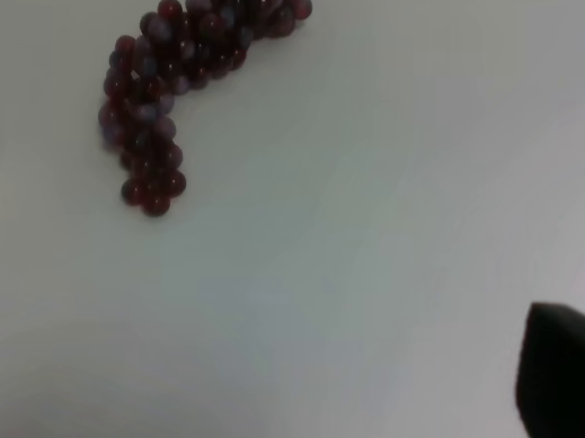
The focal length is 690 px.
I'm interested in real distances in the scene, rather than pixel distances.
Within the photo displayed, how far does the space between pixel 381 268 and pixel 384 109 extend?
0.448 ft

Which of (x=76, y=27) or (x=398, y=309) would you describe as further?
(x=76, y=27)

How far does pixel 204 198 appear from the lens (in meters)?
0.468

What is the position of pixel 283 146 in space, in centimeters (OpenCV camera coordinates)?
(-0.6, -5.2, 49.3)

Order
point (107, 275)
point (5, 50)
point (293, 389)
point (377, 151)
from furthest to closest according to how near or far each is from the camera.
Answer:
point (5, 50) → point (377, 151) → point (107, 275) → point (293, 389)

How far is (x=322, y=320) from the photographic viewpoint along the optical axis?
16.29 inches

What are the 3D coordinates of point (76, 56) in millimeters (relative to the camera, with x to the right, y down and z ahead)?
(-173, -130, 552)

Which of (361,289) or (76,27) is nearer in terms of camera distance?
(361,289)

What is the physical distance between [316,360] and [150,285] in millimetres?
114

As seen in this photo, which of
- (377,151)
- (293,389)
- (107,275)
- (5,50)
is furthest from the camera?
(5,50)

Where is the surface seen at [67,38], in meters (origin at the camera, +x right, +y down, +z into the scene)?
(-0.184, -0.147, 0.564)

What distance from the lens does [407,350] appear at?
40.2 cm

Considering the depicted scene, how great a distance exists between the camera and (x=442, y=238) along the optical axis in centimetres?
44.5

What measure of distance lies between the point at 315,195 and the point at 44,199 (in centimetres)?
18.5

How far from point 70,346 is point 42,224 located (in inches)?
3.72

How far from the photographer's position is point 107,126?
47.3 cm

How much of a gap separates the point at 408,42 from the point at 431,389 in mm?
286

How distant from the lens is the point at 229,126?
50.5 centimetres

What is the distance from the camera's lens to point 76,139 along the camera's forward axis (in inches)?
19.77

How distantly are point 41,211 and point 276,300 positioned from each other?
174 mm

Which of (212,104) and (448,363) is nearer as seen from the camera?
(448,363)

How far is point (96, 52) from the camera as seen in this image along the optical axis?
1.819ft

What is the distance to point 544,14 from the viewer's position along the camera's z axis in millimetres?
565
